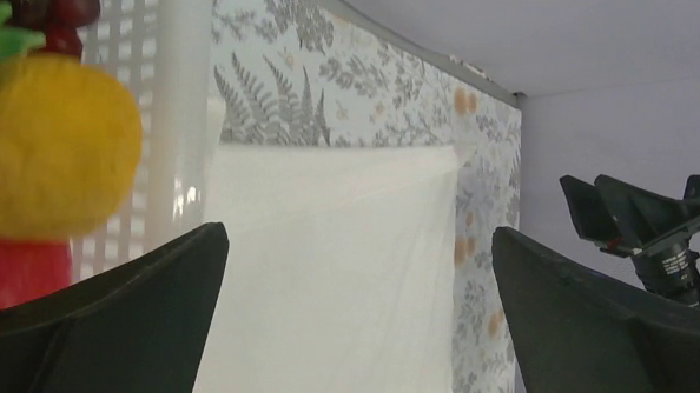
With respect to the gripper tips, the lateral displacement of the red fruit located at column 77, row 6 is 0.11 metres to the left.
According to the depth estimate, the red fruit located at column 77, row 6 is 0.18 metres from the camera.
